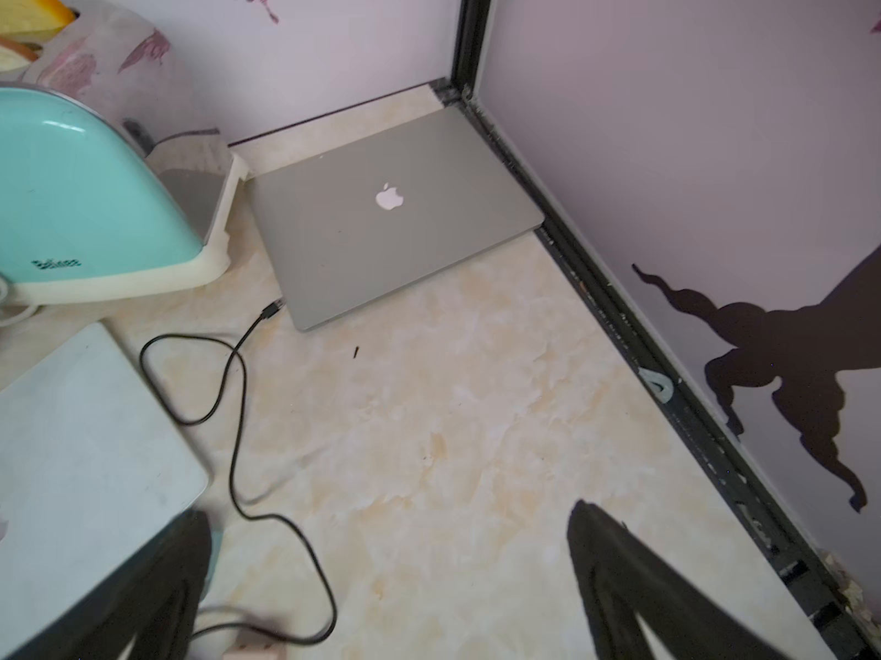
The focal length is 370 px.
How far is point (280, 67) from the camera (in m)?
0.482
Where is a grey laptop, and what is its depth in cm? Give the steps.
Position in the image: (373, 214)
Endpoints: (270, 258), (497, 159)
Apparent span = √((497 - 270)² + (258 - 159)²) = 248 px
True span ≈ 31.5 cm
Depth = focal length × true span / apparent span = 370 × 31.5 / 248 = 47.0 cm
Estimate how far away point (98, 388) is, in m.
0.361
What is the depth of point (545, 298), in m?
0.409
